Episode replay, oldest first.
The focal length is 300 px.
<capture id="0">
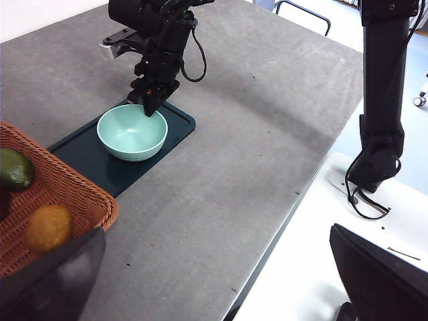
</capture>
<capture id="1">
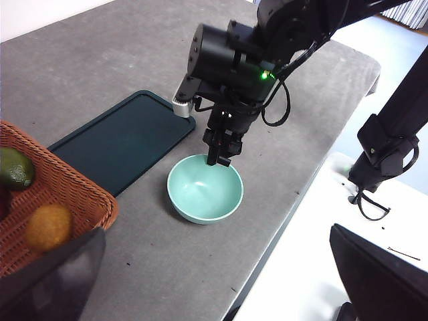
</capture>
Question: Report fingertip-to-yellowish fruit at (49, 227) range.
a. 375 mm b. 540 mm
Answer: a.

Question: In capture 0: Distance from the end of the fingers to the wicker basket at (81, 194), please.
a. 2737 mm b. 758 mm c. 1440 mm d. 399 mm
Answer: d.

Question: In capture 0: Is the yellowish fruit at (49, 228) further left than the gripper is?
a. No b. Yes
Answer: b.

